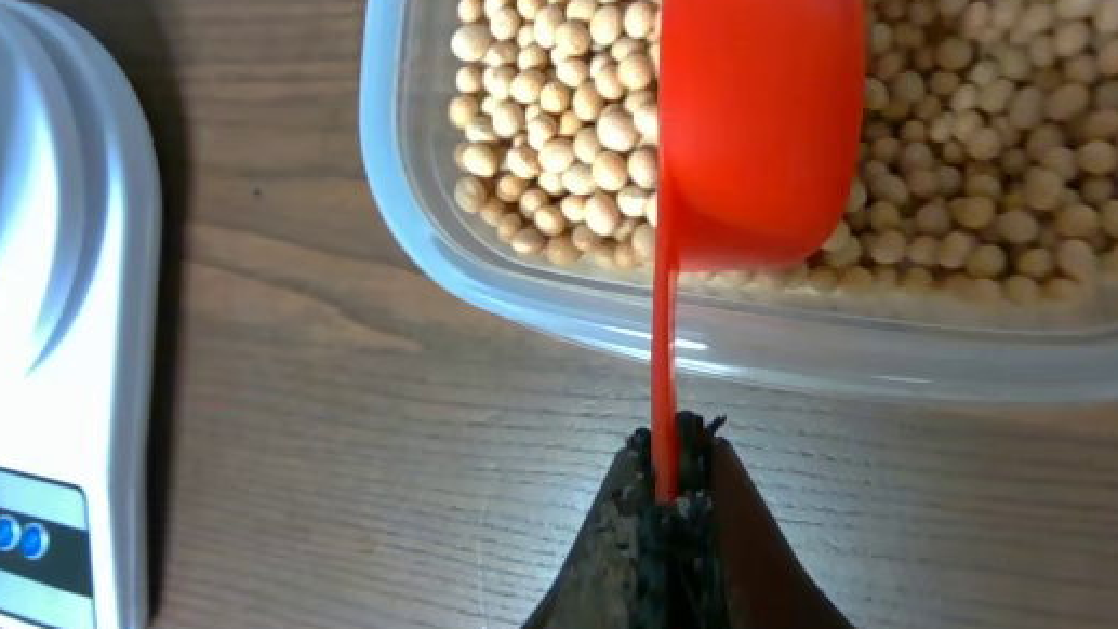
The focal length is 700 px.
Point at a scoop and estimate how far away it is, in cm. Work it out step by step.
Position in the image: (762, 31)
Edge pixels: (658, 197), (844, 202)
Size in pixels = √((844 - 658)² + (202 - 197)²) = 186 px
Physical size ≈ 2.8 cm
Depth = focal length × physical size / size in pixels = 700 × 2.8 / 186 = 10.5 cm
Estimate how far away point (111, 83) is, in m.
0.234
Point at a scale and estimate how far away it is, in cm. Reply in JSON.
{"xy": [65, 169], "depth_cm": 21.4}
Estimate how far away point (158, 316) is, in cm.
24.8
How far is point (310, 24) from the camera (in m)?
0.232
